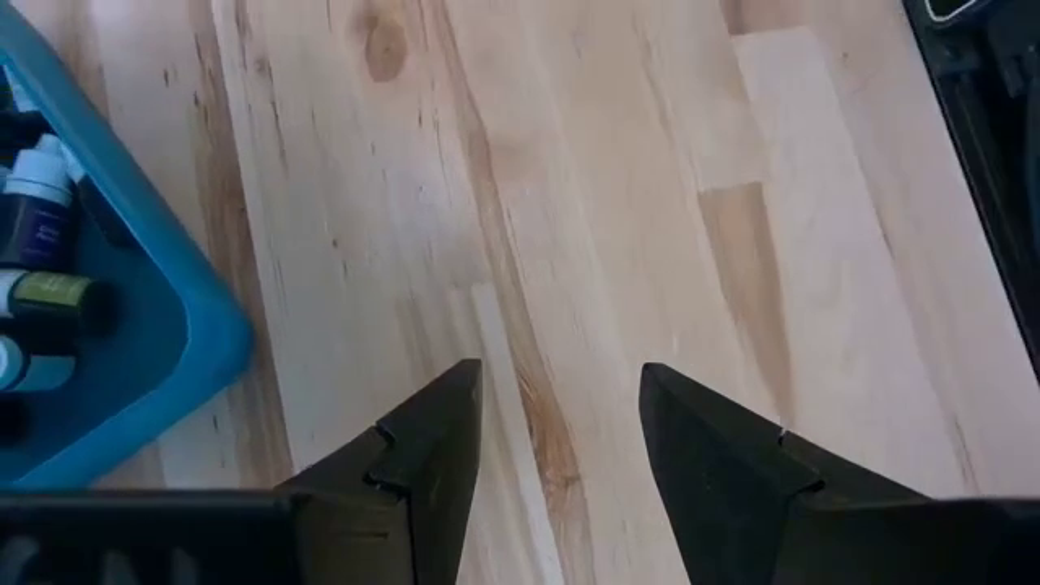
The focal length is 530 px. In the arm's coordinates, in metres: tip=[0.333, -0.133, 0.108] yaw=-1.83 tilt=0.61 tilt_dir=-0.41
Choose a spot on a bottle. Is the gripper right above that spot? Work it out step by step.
Bottle: pixel (62, 303)
Spot straight below the gripper: (522, 410)
Gap right in the image ≈ -0.159 m
Gap up in the image ≈ 0.033 m
Image right, in the arm's axes = (cos(yaw), sin(yaw)) = (cos(-1.83), sin(-1.83)) = (-0.256, -0.967)
Image up, in the arm's axes = (-sin(yaw), cos(yaw)) = (0.967, -0.256)
Move = gap right × image right + gap up × image up = -0.159 × (-0.256, -0.967) + 0.033 × (0.967, -0.256) = (0.073, 0.145) m
Goal = tip + move = (0.333, -0.133) + (0.073, 0.145) = (0.406, 0.012) m
Distance to move = √(0.073² + 0.145²) = 0.162 m
Lined up (within 0.02 m)? 0.162 ≥ 0.02, so no
